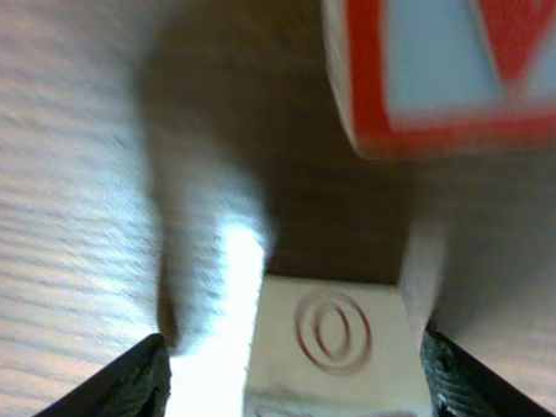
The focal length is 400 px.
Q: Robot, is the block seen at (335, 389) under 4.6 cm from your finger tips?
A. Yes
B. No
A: A
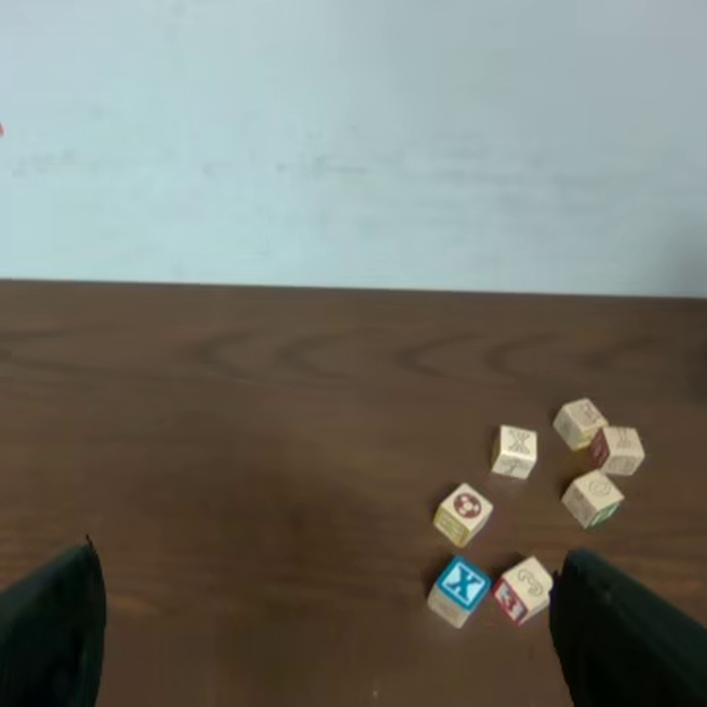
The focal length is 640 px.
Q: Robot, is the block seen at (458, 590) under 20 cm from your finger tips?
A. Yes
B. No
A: B
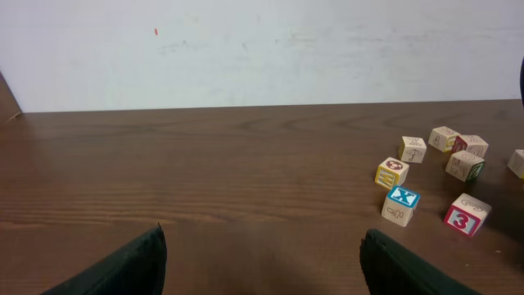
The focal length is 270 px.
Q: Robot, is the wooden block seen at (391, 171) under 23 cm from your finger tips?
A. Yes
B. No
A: B
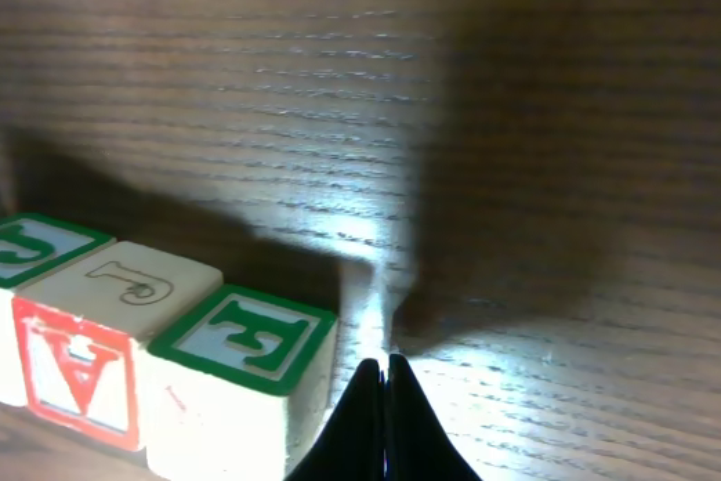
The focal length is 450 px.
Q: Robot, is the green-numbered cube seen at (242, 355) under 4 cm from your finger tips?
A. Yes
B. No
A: A
